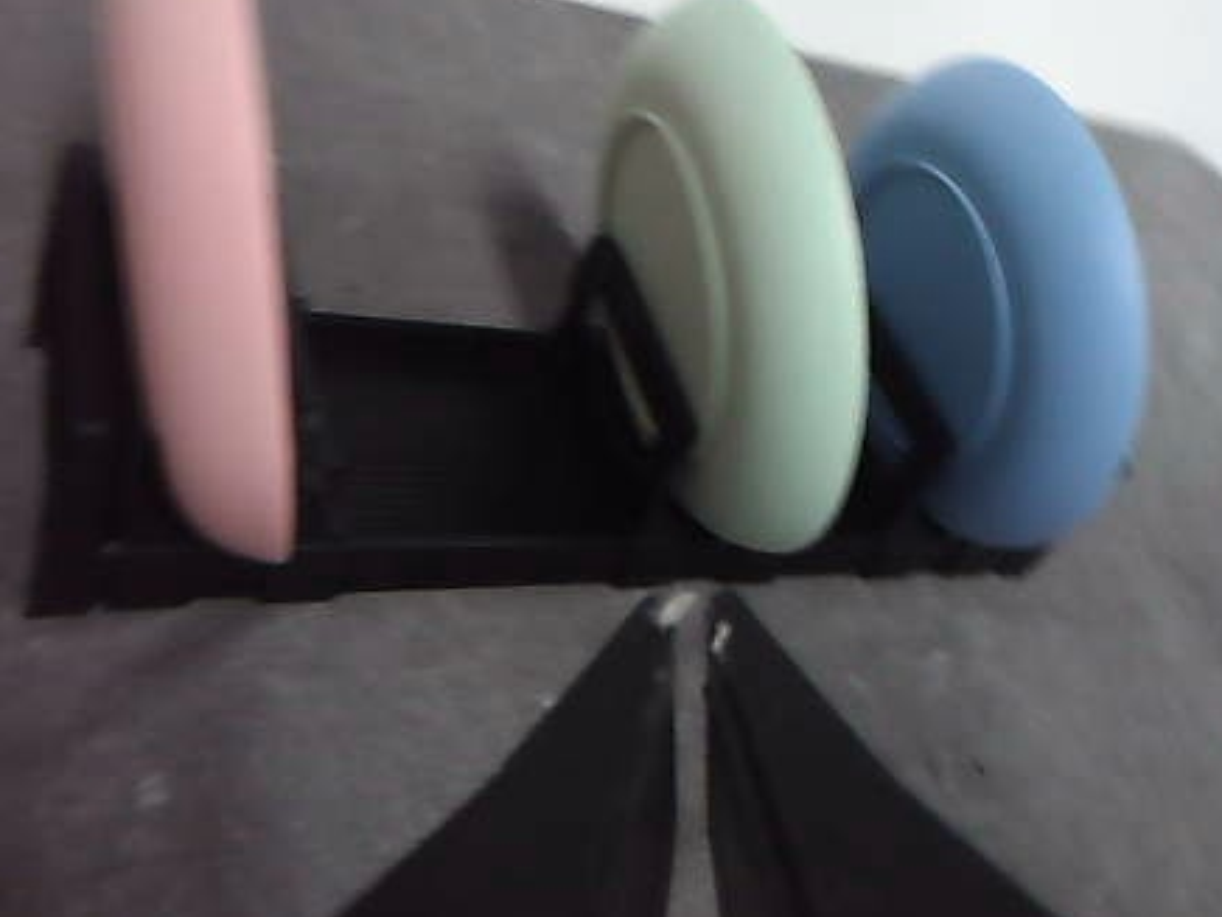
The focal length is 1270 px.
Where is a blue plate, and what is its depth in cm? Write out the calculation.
Pixel: (1001, 259)
Edge pixels: (950, 64), (1071, 525)
Size in pixels = sqrt((1071 - 950)**2 + (525 - 64)**2) = 477 px
True size ~ 17.9 cm
Distance from the camera = focal length * true size / size in pixels = 1270 * 17.9 / 477 = 47.7 cm
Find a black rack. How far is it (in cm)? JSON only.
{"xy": [466, 455], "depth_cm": 47.0}
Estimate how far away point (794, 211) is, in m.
0.361
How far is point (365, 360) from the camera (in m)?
0.478
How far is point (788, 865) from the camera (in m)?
0.077
